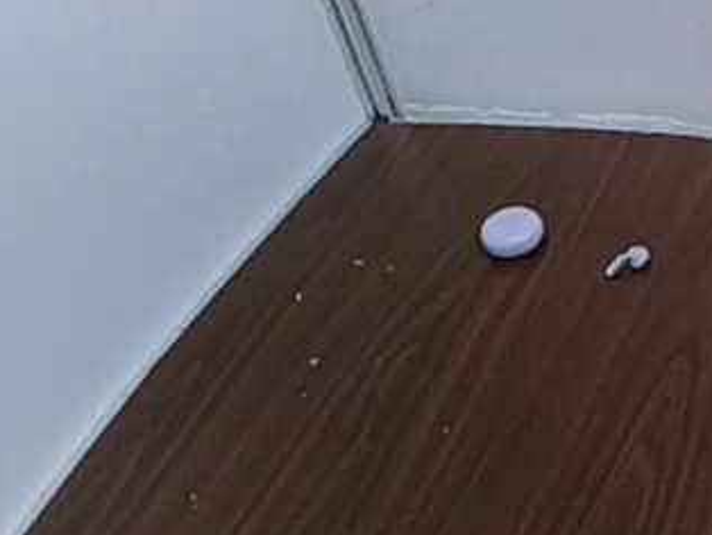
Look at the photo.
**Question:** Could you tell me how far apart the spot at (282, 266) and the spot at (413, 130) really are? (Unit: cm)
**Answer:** roughly 22.4 centimeters

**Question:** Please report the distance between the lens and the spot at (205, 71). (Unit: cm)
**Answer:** roughly 70.6 centimeters

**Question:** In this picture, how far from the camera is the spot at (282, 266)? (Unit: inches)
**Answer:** roughly 27.3 inches

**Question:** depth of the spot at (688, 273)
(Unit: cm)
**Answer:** roughly 50.2 centimeters

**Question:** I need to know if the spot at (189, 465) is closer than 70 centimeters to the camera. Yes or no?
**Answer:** yes

